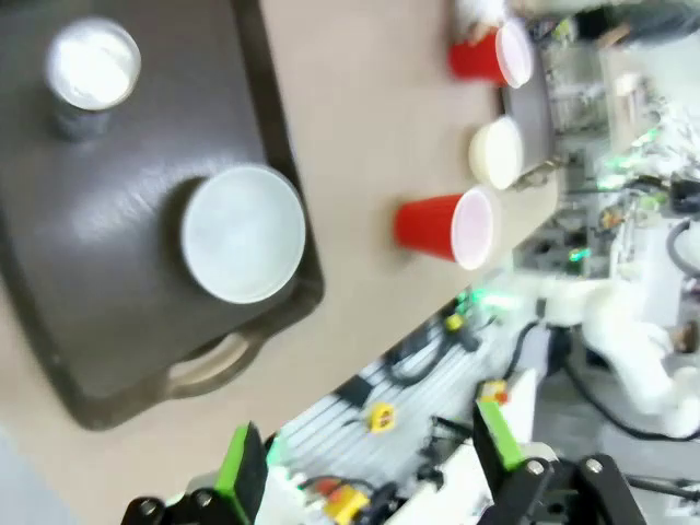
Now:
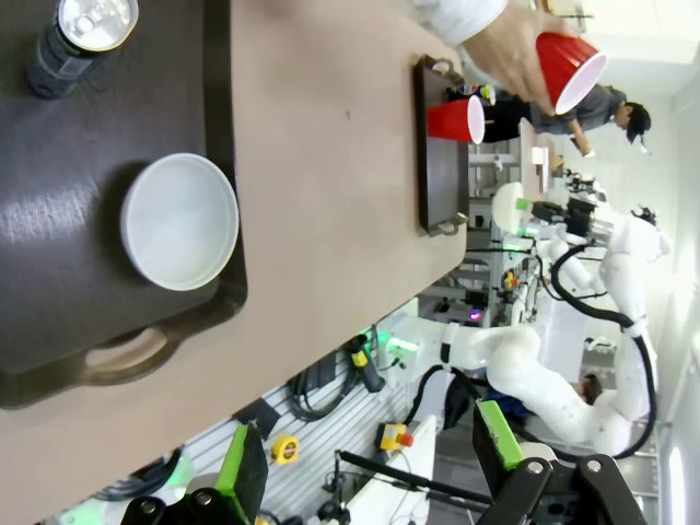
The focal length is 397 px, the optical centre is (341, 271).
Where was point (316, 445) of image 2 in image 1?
[413, 410]
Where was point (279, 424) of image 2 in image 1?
[373, 395]
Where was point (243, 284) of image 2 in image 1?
[319, 280]
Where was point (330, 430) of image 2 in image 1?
[427, 393]
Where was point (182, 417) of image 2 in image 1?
[270, 410]
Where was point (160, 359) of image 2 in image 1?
[242, 364]
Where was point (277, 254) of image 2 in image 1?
[355, 237]
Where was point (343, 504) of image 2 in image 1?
[437, 467]
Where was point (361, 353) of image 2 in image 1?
[455, 316]
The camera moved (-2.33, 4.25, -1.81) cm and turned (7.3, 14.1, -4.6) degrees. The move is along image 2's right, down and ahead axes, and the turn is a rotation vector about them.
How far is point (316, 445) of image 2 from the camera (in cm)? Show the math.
Match in image 1: (413, 410)
Lens distortion: too large to triangulate
Estimated depth ≈ 104.6 cm
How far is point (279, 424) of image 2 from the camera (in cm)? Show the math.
Match in image 1: (373, 395)
Lens distortion: too large to triangulate
Estimated depth ≈ 87.4 cm
